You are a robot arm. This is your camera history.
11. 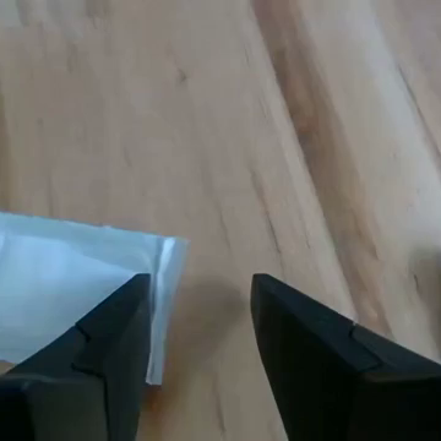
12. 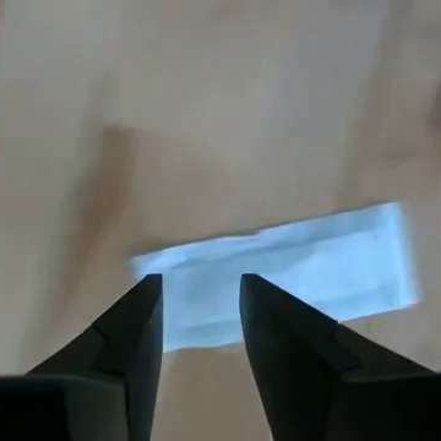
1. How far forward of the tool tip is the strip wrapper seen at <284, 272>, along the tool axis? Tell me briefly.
Around 2.6 centimeters to go.
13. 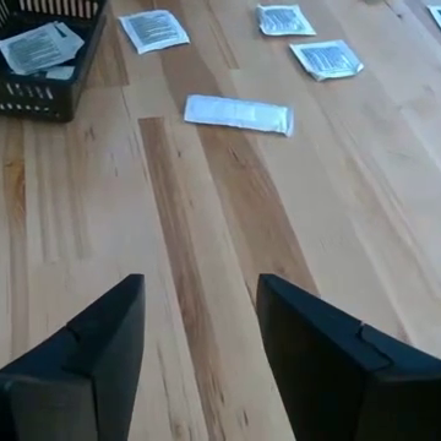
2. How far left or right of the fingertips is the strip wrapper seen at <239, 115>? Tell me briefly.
Maybe 4.6 centimeters right.
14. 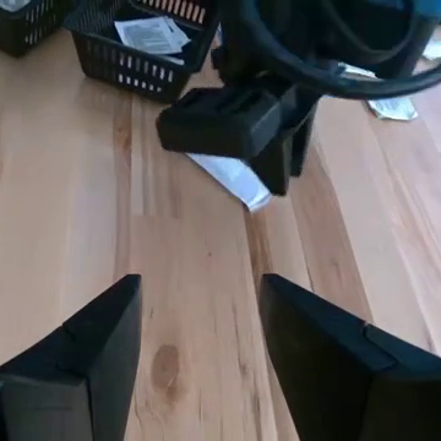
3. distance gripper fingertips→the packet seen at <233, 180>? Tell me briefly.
Looks like 22.4 centimeters.
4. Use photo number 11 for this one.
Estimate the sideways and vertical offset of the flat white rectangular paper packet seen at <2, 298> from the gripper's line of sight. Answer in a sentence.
I'd say 5.8 centimeters left and 0.4 centimeters down.
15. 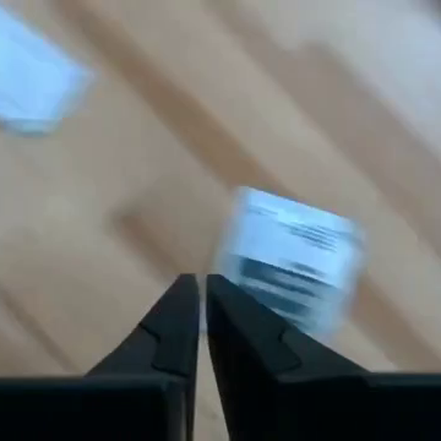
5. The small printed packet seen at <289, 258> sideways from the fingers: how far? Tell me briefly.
Just about 3.6 centimeters right.
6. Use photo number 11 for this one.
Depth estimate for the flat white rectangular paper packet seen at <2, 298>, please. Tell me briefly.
About 11.2 centimeters from the camera.
